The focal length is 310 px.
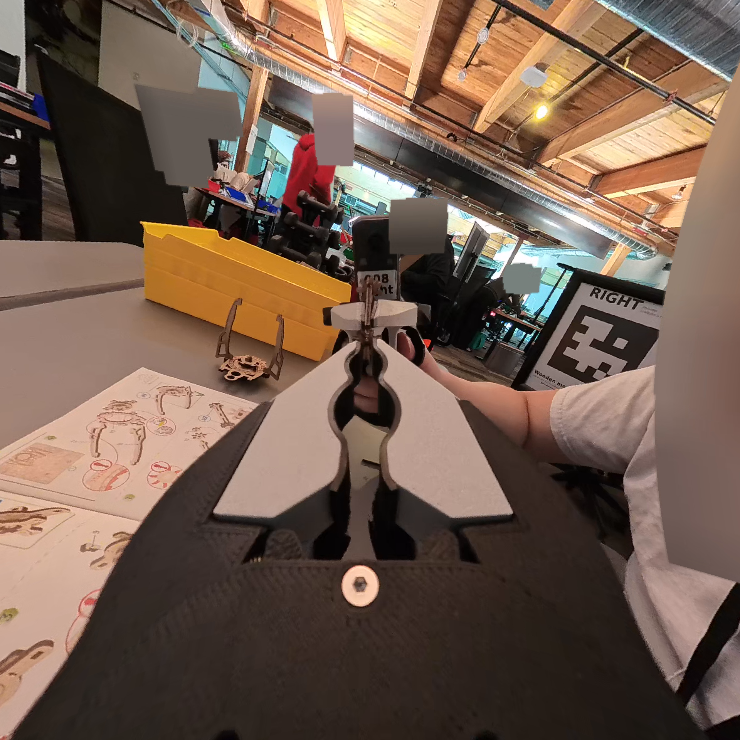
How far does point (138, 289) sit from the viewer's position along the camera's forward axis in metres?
0.472

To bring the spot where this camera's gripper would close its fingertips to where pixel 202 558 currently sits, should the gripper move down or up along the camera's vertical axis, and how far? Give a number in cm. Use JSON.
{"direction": "down", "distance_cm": 4.9}

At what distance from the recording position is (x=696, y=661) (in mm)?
216

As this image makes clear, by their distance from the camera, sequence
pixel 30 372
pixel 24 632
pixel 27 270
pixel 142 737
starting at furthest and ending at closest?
pixel 27 270 > pixel 30 372 > pixel 24 632 > pixel 142 737

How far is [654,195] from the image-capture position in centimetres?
490.6

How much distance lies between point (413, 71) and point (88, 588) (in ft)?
19.055

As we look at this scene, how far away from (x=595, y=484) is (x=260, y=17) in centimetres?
684.8

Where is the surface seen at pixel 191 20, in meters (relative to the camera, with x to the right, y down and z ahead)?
(-2.716, -5.319, 4.721)

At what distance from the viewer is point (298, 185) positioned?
215.9cm

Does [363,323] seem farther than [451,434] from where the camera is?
Yes

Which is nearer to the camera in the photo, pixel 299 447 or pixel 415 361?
pixel 299 447

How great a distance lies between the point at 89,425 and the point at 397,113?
636.2 cm

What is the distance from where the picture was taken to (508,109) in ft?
14.807

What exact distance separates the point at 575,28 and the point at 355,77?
337.3cm

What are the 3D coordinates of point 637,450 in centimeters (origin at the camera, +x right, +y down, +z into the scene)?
(28.4, 8.6, 32.9)

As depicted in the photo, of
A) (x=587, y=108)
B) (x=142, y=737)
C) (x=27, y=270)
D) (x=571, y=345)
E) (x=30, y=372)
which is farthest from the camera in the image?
(x=587, y=108)

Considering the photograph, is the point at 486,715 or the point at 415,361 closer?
the point at 486,715

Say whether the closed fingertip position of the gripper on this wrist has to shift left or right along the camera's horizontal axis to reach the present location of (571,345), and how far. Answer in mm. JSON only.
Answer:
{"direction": "right", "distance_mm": 458}

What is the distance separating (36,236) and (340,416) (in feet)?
9.148

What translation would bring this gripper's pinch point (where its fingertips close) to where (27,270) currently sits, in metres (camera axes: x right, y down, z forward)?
(-0.430, -0.110, 0.237)

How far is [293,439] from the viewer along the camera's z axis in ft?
0.271

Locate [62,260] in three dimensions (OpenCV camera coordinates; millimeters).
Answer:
(-450, -160, 454)

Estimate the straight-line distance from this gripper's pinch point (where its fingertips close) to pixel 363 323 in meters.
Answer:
0.024

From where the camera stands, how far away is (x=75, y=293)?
38.8 centimetres

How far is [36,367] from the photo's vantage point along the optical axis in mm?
253

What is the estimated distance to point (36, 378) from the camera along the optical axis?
9.52 inches
